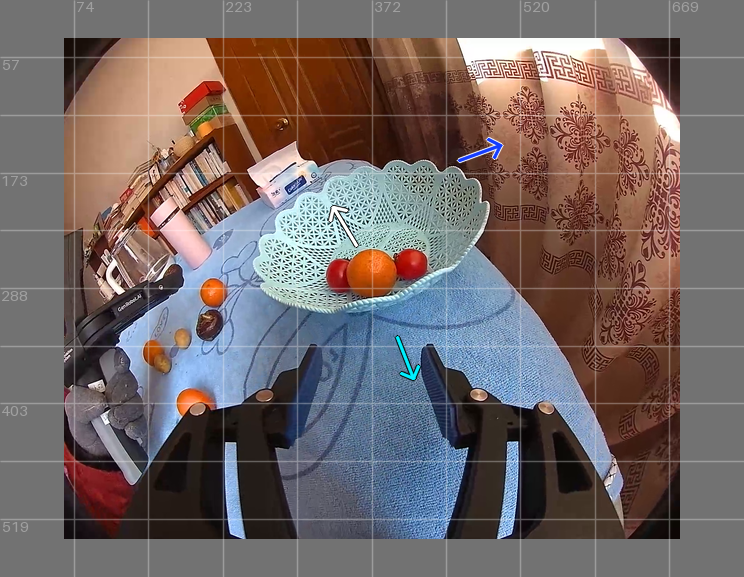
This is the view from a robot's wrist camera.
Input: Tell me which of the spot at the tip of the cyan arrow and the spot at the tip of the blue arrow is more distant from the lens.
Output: the spot at the tip of the blue arrow
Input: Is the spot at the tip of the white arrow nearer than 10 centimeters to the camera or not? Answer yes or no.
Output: no
